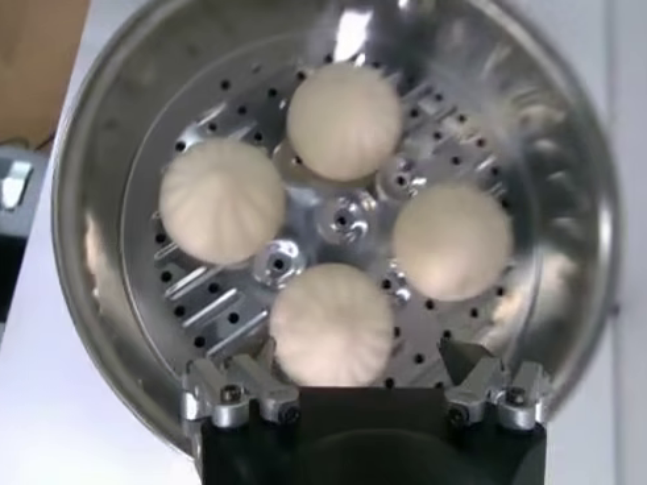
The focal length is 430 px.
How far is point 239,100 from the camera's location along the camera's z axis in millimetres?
305

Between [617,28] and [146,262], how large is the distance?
594mm

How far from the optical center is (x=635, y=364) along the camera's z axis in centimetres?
41.7

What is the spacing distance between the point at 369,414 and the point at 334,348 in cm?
8.1

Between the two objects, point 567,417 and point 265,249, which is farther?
point 567,417

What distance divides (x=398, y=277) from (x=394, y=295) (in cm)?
1.3

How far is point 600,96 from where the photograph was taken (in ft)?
1.66

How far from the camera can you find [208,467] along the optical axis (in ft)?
0.42

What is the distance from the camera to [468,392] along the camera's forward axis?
0.15 m

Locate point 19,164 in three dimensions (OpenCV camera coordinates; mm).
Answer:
(-657, -169, 949)

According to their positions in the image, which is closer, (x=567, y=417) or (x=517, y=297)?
(x=517, y=297)

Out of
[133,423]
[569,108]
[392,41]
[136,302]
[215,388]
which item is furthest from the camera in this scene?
[133,423]

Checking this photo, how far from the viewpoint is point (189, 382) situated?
0.553 feet

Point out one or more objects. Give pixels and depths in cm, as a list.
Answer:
- baozi (331, 324): 23.1 cm

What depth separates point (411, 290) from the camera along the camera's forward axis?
288 millimetres

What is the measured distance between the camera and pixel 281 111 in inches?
12.02

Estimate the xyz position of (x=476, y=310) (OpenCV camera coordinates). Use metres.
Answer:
(0.104, 0.046, 0.290)

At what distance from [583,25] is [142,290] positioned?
0.58 m
